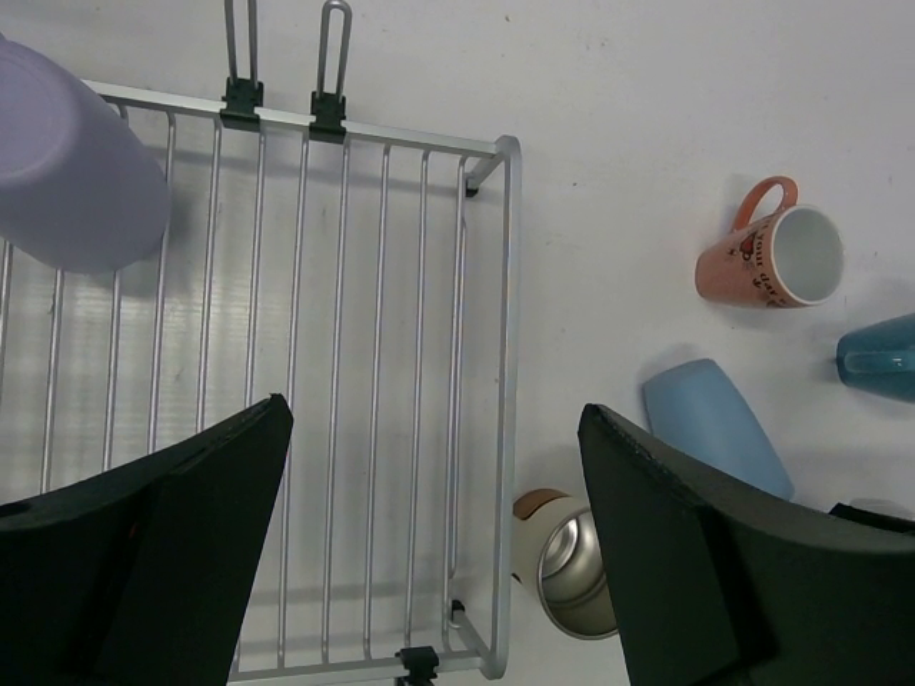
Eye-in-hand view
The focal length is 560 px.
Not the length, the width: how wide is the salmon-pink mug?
About 3.1 inches.
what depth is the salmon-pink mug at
About 14.4 inches.
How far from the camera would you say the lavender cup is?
About 7.9 inches.
